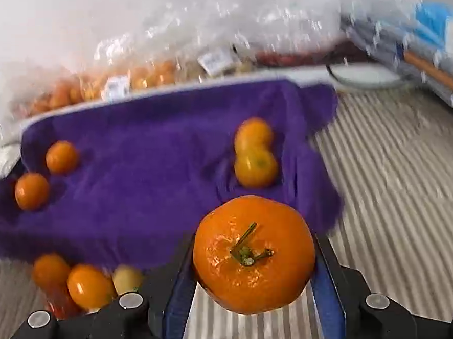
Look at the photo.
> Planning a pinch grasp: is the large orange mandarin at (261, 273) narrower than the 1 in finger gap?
no
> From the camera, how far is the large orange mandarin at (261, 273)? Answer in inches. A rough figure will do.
4
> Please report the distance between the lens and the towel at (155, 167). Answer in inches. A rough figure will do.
12
